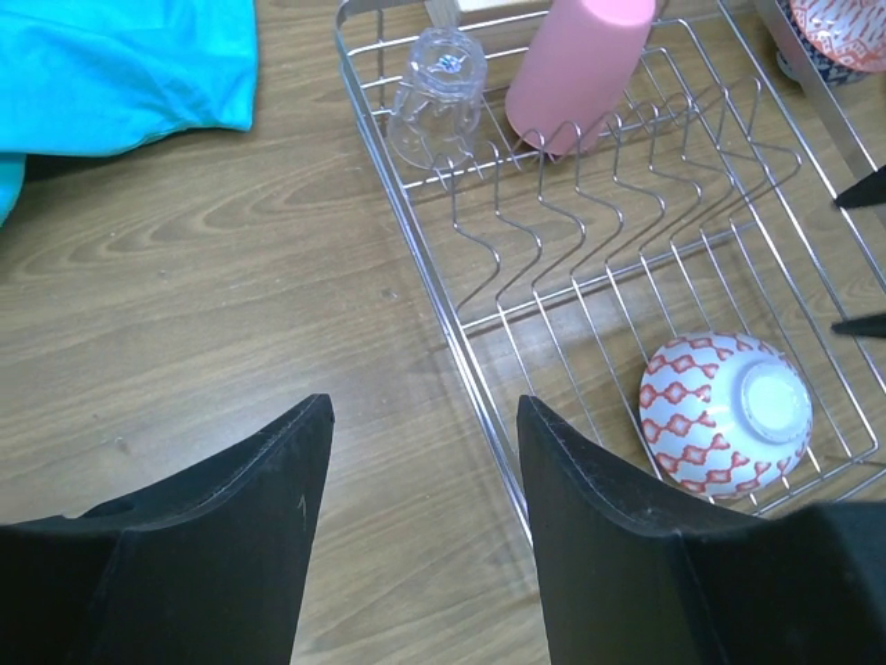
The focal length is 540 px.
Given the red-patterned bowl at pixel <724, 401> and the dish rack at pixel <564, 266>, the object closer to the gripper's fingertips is the red-patterned bowl.
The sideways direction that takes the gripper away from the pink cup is left.
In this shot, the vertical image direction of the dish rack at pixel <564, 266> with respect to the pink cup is down.
